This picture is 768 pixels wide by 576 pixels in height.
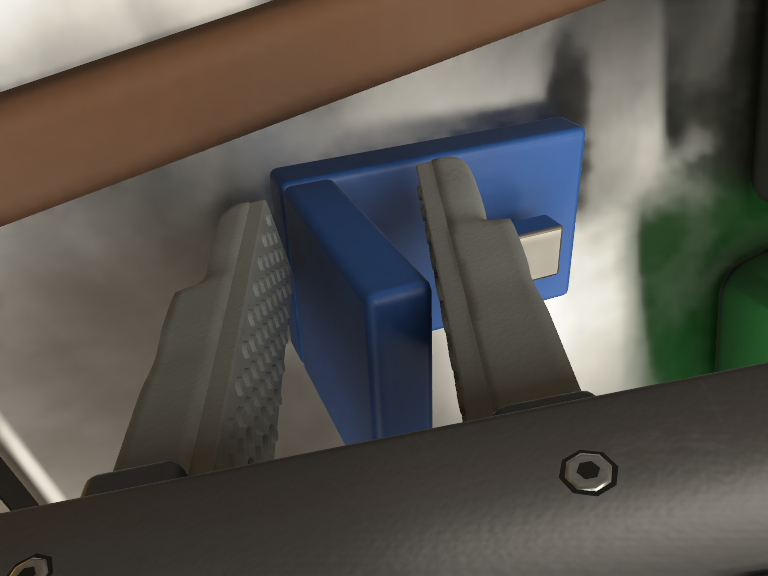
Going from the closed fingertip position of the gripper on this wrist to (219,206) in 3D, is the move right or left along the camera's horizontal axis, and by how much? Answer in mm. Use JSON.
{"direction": "left", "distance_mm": 31}

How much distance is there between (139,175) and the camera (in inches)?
5.99

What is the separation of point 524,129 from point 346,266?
79 millimetres

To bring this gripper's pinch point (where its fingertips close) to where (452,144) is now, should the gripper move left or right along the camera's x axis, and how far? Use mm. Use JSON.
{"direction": "right", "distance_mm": 23}

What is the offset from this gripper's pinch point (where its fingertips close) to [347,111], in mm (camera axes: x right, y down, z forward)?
(-1, -26, 11)

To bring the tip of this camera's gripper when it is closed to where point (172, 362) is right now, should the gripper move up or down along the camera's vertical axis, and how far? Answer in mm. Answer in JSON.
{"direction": "down", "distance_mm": 26}

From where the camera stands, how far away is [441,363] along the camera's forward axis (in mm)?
212

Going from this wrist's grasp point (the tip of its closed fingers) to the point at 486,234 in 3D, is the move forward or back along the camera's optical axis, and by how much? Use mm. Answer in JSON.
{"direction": "back", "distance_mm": 37}

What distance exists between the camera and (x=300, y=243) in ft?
0.48

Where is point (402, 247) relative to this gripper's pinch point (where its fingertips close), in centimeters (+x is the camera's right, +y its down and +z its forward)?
(1.1, 0.4, 2.1)

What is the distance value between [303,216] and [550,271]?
6.8 centimetres

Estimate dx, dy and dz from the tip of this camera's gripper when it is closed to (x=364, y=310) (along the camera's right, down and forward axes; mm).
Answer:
(4, 18, -38)

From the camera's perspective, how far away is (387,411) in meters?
0.12

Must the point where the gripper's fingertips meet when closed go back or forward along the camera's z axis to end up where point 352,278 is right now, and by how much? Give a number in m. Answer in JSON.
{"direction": "back", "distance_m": 0.034}

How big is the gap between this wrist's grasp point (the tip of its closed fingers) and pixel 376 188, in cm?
1.4

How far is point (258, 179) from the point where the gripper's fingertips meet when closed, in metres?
0.03

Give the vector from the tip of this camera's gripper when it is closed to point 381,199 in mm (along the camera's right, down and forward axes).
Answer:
(6, -6, 12)

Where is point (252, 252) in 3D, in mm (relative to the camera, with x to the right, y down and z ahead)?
(-24, -7, 130)

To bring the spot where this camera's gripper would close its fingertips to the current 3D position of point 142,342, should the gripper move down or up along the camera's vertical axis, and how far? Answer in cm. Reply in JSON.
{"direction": "down", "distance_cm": 2.8}

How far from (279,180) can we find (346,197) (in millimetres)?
19
